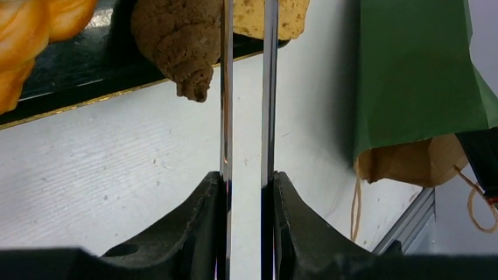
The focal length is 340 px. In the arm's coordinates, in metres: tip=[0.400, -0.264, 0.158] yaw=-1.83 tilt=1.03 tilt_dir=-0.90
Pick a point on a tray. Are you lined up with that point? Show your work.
Tray: pixel (83, 70)
Where the gripper would land if it went straight down: (117, 137)
Gap right in the picture ≈ -0.023 m
Gap up in the picture ≈ 0.049 m
Picture right, in the arm's axes = (cos(yaw), sin(yaw)) = (cos(-1.83), sin(-1.83)) = (-0.256, -0.967)
Picture up, in the arm's axes = (-sin(yaw), cos(yaw)) = (0.967, -0.256)
Move = gap right * picture right + gap up * picture up = -0.023 * (-0.256, -0.967) + 0.049 * (0.967, -0.256) = (0.053, 0.010) m
New position = tip + move = (0.400, -0.264) + (0.053, 0.010) = (0.453, -0.254) m
Length of the move = sqrt(0.053^2 + 0.010^2) = 0.054 m
Lined up (within 0.02 m)? 0.054 >= 0.02, so no
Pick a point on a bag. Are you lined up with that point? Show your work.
Bag: pixel (414, 52)
Where the gripper would land if it went straight down: (117, 137)
Gap right in the picture ≈ 0.242 m
Gap up in the picture ≈ 0.073 m
Picture right, in the arm's axes = (cos(yaw), sin(yaw)) = (cos(-1.83), sin(-1.83)) = (-0.256, -0.967)
Picture up, in the arm's axes = (-sin(yaw), cos(yaw)) = (0.967, -0.256)
Move = gap right * picture right + gap up * picture up = 0.242 * (-0.256, -0.967) + 0.073 * (0.967, -0.256) = (0.009, -0.253) m
New position = tip + move = (0.400, -0.264) + (0.009, -0.253) = (0.409, -0.517) m
Length of the move = sqrt(0.009^2 + (-0.253)^2) = 0.253 m
Lined up (within 0.02 m)? 0.253 >= 0.02, so no
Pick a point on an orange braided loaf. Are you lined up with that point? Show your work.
Orange braided loaf: pixel (39, 17)
Where the gripper would land if it went straight down: (117, 137)
Gap right in the picture ≈ -0.053 m
Gap up in the picture ≈ 0.075 m
Picture right, in the arm's axes = (cos(yaw), sin(yaw)) = (cos(-1.83), sin(-1.83)) = (-0.256, -0.967)
Picture up, in the arm's axes = (-sin(yaw), cos(yaw)) = (0.967, -0.256)
Move = gap right * picture right + gap up * picture up = -0.053 * (-0.256, -0.967) + 0.075 * (0.967, -0.256) = (0.086, 0.032) m
New position = tip + move = (0.400, -0.264) + (0.086, 0.032) = (0.486, -0.232) m
Length of the move = sqrt(0.086^2 + 0.032^2) = 0.092 m
Lined up (within 0.02 m)? 0.092 >= 0.02, so no
